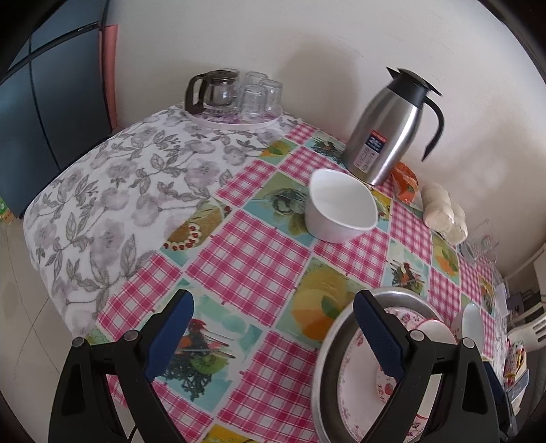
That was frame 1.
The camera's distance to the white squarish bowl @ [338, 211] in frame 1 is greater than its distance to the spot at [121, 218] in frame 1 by 9.9 cm.
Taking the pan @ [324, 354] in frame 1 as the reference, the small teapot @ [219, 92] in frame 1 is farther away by 24.7 cm.
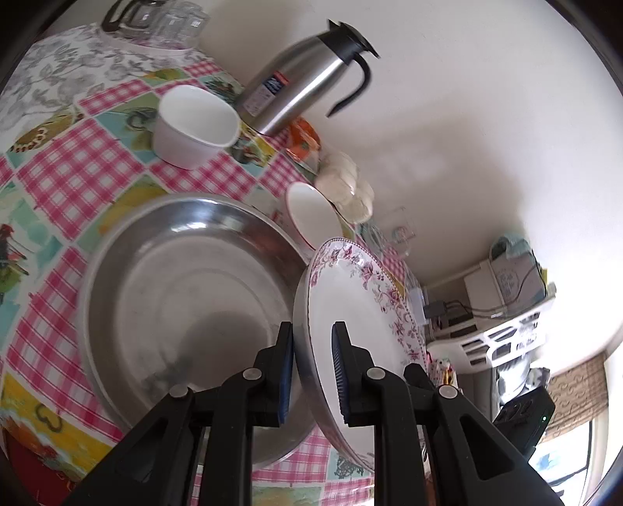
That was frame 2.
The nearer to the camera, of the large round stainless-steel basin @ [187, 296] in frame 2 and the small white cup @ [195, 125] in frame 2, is the large round stainless-steel basin.
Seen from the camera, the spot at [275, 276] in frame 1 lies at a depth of 26.1 cm.
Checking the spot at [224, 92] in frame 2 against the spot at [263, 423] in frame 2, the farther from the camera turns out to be the spot at [224, 92] in frame 2.
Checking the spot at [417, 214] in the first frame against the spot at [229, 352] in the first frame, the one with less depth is the spot at [229, 352] in the first frame.
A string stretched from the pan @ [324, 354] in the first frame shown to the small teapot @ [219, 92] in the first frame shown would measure 55.0 cm.
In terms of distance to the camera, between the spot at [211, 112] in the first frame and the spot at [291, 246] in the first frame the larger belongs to the spot at [211, 112] in the first frame.
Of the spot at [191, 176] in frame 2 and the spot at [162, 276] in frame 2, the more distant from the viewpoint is the spot at [191, 176] in frame 2.
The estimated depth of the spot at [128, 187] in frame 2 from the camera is 18.6 cm.
